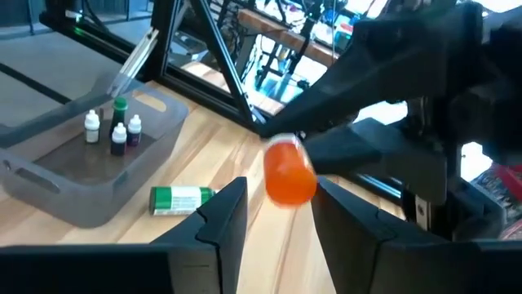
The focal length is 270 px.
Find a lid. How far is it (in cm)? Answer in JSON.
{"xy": [120, 105], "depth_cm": 37.9}
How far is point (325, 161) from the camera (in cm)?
12.4
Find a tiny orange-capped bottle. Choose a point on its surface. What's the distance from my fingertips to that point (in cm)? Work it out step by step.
Where the fingertips would meet: pixel (284, 189), depth ≈ 10.9 cm
Tiny orange-capped bottle: pixel (290, 178), depth ≈ 9.2 cm
Forward = object depth - fingertip depth = 9.2 - 10.9 = -1.7 cm
Right of the fingertips ≈ 0.0 cm
Down from the fingertips ≈ -0.7 cm
Total distance = √(forward² + right² + down²) = √((-1.7)² + 0.0² + (-0.7)²) = 1.8 cm
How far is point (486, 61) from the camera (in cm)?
10.7
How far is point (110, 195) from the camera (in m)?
0.264
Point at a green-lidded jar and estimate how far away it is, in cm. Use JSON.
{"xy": [174, 200], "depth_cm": 32.4}
